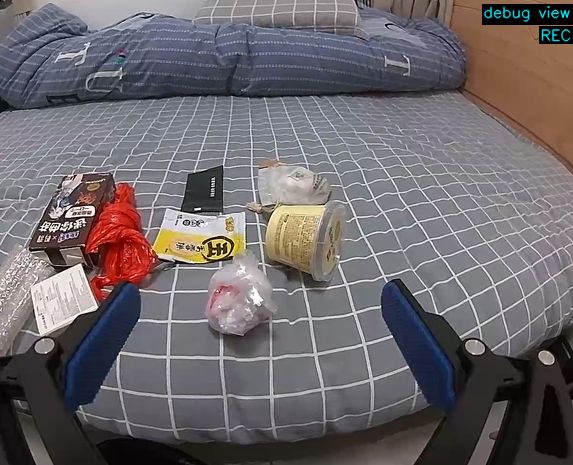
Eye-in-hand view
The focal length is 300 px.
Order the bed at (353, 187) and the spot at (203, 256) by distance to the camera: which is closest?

Should be the spot at (203, 256).

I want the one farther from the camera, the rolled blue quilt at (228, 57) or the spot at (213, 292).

Probably the rolled blue quilt at (228, 57).

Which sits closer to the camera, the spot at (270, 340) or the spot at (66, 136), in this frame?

The spot at (270, 340).

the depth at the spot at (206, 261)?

That's 0.332 m.

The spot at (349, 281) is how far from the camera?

About 0.332 m from the camera.

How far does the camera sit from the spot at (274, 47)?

I'd say 0.748 m.

